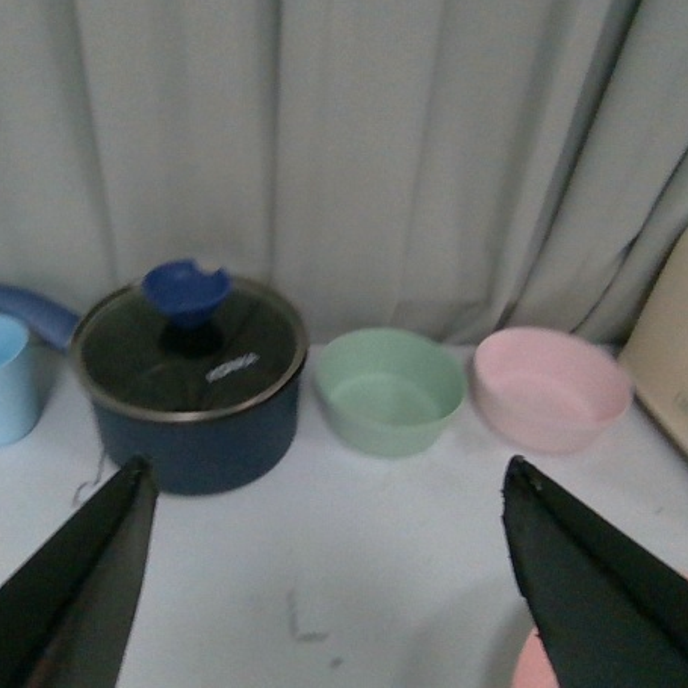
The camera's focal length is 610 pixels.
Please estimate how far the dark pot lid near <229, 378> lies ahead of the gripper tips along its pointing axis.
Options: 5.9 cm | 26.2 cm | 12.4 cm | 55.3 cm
26.2 cm
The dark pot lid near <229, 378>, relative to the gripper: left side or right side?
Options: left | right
left
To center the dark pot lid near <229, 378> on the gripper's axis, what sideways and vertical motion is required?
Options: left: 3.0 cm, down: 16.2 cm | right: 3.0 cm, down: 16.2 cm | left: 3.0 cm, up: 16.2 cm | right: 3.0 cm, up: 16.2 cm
left: 3.0 cm, down: 16.2 cm
